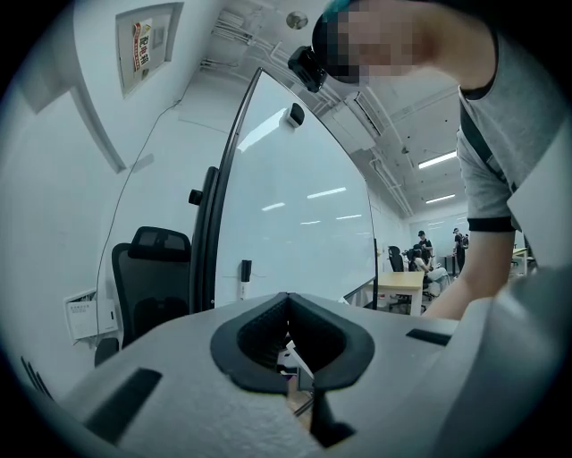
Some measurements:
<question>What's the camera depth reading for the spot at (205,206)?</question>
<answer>7.7 inches</answer>
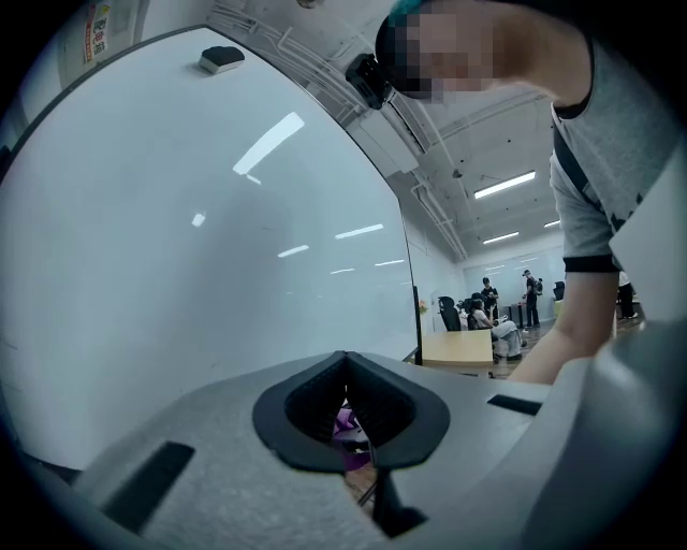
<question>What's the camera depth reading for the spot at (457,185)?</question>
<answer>122.6 inches</answer>
